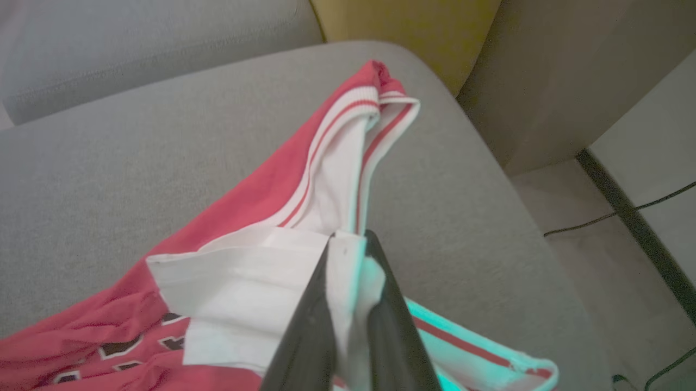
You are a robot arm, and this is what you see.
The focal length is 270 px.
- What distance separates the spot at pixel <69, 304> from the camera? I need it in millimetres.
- 208 millimetres.
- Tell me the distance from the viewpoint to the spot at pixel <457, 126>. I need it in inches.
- 12.1 inches, roughly.
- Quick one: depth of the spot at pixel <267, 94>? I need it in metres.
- Somewhere near 0.326 metres.
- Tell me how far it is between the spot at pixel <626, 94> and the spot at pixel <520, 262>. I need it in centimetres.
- They're about 51.9 centimetres apart.
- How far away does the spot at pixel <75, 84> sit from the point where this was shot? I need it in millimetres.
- 409 millimetres or so.
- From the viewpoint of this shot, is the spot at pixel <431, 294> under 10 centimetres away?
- No
